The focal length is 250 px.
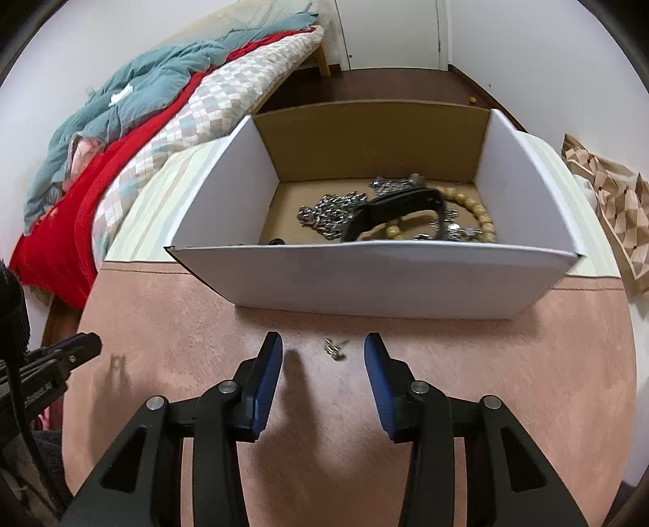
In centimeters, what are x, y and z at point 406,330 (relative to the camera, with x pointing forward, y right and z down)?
(13.0, 4.6, 3.0)

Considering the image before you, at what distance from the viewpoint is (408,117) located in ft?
0.446

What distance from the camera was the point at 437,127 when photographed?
0.137 m

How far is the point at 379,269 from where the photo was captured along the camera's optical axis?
0.089 metres

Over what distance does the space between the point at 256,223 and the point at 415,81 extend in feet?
6.237

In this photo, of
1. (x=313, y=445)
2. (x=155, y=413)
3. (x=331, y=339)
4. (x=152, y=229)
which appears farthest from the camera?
(x=152, y=229)

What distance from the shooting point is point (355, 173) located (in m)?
0.187

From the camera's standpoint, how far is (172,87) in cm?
38.7

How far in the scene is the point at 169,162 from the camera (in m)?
0.301

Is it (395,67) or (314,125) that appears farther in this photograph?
(395,67)

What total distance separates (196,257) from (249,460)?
4.49 inches

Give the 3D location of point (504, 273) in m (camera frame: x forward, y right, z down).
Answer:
(0.077, 0.069, -0.001)

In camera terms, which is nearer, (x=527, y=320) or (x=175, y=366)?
(x=527, y=320)

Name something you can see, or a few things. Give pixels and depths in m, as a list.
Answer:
- pink mat (527,365): 0.102 m
- white box (377,280): 0.096 m

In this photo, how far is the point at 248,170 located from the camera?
0.156 meters

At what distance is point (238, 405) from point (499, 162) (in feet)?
0.621

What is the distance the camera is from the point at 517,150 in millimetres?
95

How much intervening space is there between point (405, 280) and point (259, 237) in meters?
0.121
